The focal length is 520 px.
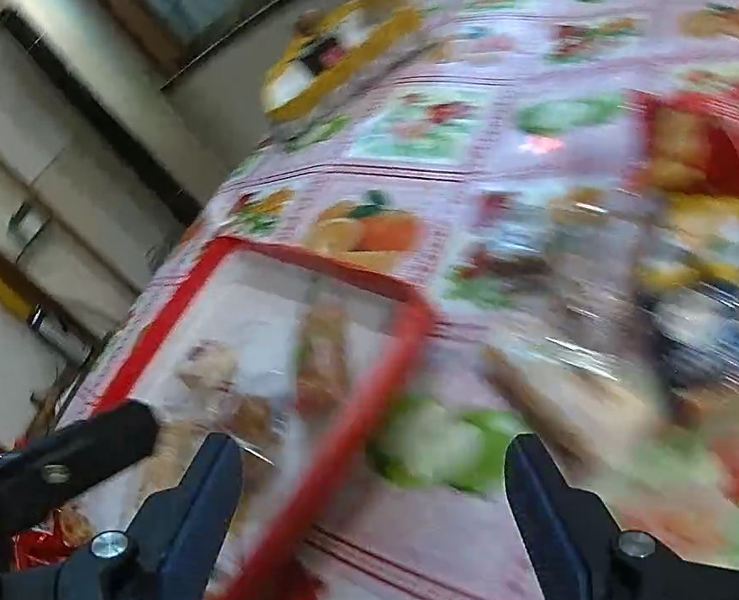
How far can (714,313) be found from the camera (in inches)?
6.40

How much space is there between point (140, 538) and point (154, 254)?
2.429m

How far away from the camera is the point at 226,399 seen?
24.5 centimetres

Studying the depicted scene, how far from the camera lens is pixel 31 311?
1735 millimetres

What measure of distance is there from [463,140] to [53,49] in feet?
6.104

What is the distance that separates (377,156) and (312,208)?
6.5cm

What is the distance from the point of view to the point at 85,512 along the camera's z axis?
0.903ft

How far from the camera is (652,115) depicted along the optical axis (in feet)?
0.700

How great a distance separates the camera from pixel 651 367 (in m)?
0.172

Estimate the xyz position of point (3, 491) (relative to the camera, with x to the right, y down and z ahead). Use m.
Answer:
(-0.083, 0.043, 0.090)

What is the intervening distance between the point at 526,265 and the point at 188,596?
0.211 metres

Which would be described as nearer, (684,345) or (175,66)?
(684,345)

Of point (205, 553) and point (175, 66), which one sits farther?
point (175, 66)

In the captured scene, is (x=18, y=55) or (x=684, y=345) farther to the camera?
(x=18, y=55)

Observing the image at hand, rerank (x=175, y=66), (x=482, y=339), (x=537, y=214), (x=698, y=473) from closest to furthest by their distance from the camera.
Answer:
(x=698, y=473) → (x=482, y=339) → (x=537, y=214) → (x=175, y=66)

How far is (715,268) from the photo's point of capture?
0.565 ft

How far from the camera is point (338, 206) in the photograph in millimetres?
370

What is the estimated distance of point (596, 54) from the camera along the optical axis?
35.5 cm

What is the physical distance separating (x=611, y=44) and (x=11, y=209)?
215.2cm

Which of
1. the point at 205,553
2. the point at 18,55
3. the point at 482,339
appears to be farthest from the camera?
the point at 18,55

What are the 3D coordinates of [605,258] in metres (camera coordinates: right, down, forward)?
(0.104, -0.018, 0.211)

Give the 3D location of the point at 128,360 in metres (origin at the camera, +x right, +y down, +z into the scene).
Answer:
(-0.172, 0.042, 0.338)

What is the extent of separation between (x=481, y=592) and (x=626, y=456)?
0.073 meters
